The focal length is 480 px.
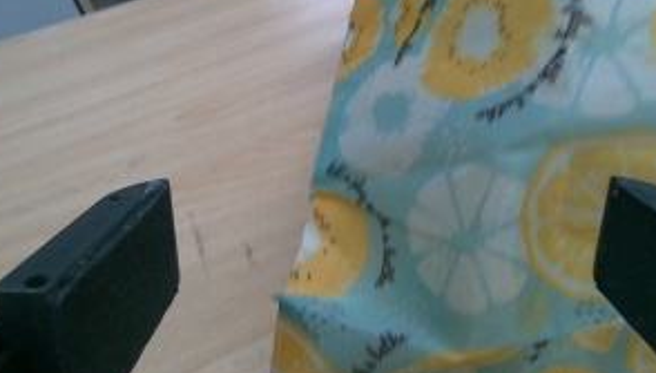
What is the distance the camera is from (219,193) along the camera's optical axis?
0.253m

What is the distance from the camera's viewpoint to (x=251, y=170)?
262mm

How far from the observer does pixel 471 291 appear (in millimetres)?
133

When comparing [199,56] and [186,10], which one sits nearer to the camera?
[199,56]

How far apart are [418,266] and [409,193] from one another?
2.2 centimetres

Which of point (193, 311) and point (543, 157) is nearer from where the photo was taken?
point (543, 157)

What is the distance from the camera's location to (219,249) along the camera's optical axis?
0.230 metres

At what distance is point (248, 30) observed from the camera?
359 millimetres

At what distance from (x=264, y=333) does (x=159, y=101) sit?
180mm

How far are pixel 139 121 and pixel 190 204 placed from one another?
3.28 inches

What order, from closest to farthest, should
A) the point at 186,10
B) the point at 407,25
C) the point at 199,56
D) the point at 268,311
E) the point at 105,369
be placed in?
1. the point at 105,369
2. the point at 407,25
3. the point at 268,311
4. the point at 199,56
5. the point at 186,10

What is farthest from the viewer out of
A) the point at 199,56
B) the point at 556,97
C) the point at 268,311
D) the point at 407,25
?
the point at 199,56

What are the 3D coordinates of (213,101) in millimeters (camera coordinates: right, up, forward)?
(-73, 54, 305)

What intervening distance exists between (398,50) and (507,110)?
0.053 meters

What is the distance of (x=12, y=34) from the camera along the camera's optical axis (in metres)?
1.155

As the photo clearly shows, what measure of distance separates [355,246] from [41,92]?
0.287 metres

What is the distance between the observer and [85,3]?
1.204 m

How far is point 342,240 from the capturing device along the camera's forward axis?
157mm

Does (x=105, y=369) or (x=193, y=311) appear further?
(x=193, y=311)

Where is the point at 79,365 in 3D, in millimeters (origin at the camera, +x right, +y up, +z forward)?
(-33, -24, 66)

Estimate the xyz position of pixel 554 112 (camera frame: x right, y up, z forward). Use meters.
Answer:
(0.060, 0.020, 0.127)

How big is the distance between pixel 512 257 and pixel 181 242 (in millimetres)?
159

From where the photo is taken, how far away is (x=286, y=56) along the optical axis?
1.082ft
